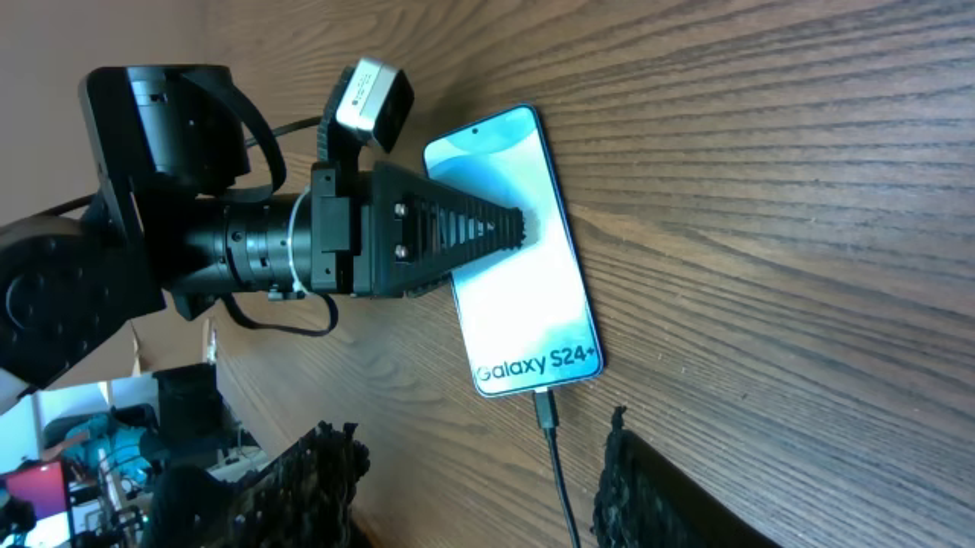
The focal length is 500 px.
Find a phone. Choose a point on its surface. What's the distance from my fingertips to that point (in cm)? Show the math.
Where the fingertips would meet: pixel (482, 453), depth: about 9.5 cm
Phone: pixel (520, 289), depth: about 29.0 cm
Forward = object depth - fingertip depth = 29.0 - 9.5 = 19.5 cm
Right of the fingertips: about 2.2 cm
Down from the fingertips: about -2.4 cm
Straight-line distance = sqrt(forward^2 + right^2 + down^2) = sqrt(19.5^2 + 2.2^2 + (-2.4)^2) = 19.8 cm
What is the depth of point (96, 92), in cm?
22.6
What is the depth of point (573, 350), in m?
0.274
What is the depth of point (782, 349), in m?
0.206
